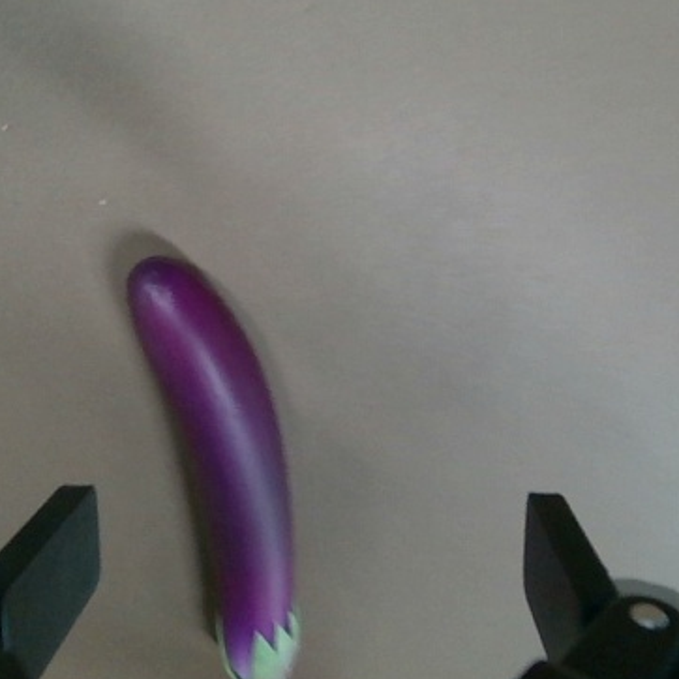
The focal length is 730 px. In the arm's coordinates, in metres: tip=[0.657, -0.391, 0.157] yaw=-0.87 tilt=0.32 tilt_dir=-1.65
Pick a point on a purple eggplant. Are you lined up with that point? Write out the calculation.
Purple eggplant: at (199, 353)
Where the gripper would land: (247, 297)
Gap right in the picture ~ -0.022 m
Gap up in the picture ~ -0.006 m
Picture right, in the arm's axes = (cos(yaw), sin(yaw)) = (cos(-0.87), sin(-0.87)) = (0.645, -0.764)
Picture up, in the arm's axes = (-sin(yaw), cos(yaw)) = (0.764, 0.645)
Move = gap right * picture right + gap up * picture up = -0.022 * (0.645, -0.764) + (-0.006) * (0.764, 0.645) = (-0.019, 0.013) m
Target = tip + move = (0.657, -0.391) + (-0.019, 0.013) = (0.638, -0.378) m
Length of the move = sqrt((-0.019)**2 + 0.013**2) = 0.023 m
Lined up (within 0.02 m)? 0.023 >= 0.02, so no
